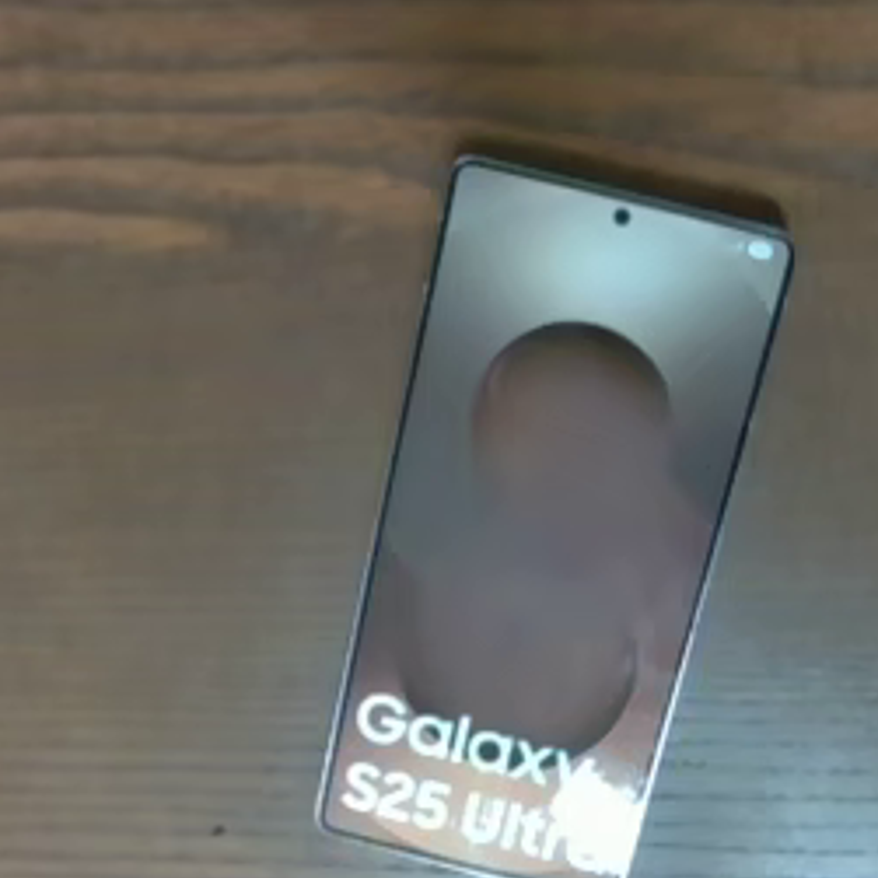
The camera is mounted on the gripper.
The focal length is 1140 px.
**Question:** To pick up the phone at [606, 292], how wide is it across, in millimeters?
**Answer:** Probably around 77 mm.

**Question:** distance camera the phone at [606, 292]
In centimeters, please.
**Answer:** About 24.9 cm from the camera.

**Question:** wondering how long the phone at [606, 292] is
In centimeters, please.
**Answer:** I'd put the phone at [606, 292] at 16.2 cm.

